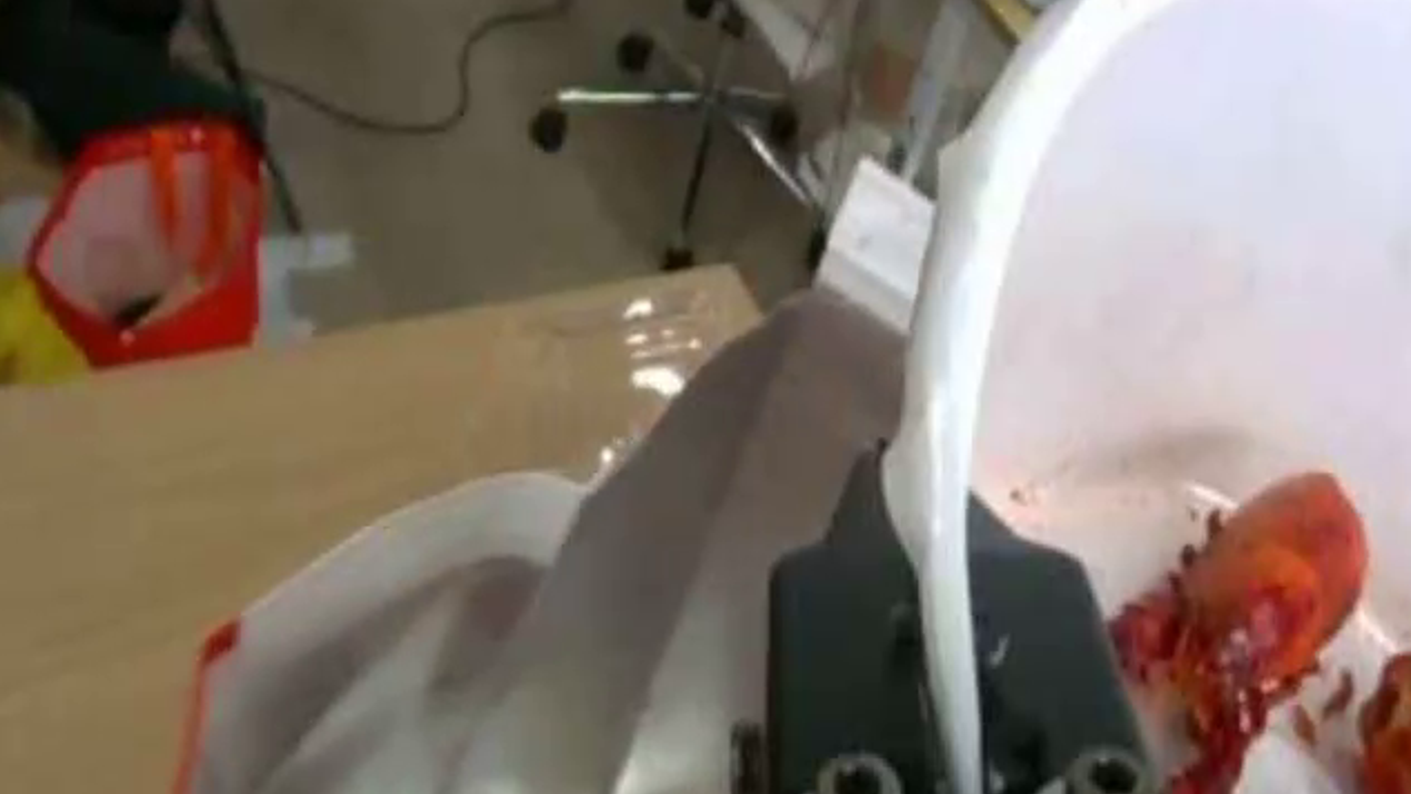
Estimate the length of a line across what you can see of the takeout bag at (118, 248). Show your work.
Real size ≈ 30.4 cm
Edges: (31, 263), (259, 226)
Apparent size = √((259 − 31)² + (263 − 226)²) = 231 px
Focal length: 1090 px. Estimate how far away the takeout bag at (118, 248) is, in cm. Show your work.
Distance from the camera = focal length × real size / apparent size = 1090 × 30.4 / 231 = 143.4 cm
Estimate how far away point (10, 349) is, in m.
1.188
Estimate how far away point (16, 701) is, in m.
0.500
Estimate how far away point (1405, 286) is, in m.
0.199
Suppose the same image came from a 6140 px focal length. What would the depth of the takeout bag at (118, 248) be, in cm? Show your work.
Distance from the camera = focal length × real size / apparent size = 6140 × 30.4 / 231 = 808.0 cm
